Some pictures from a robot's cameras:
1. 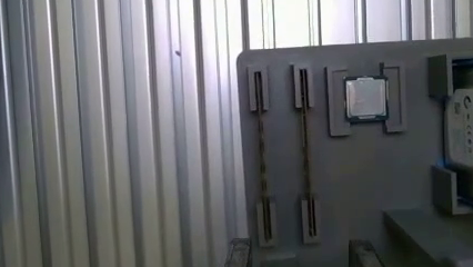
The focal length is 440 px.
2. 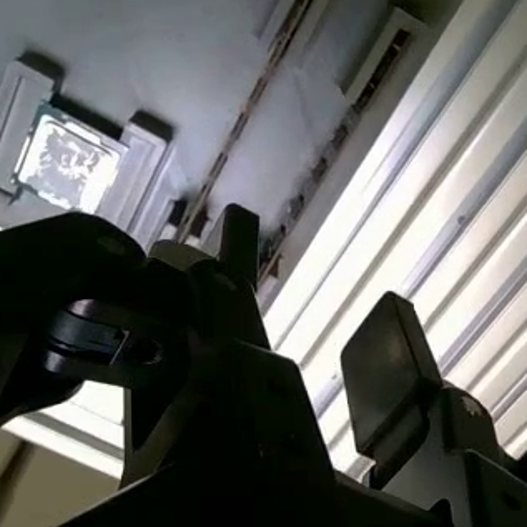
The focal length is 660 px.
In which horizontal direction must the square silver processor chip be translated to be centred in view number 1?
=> left
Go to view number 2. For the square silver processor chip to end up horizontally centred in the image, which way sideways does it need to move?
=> right
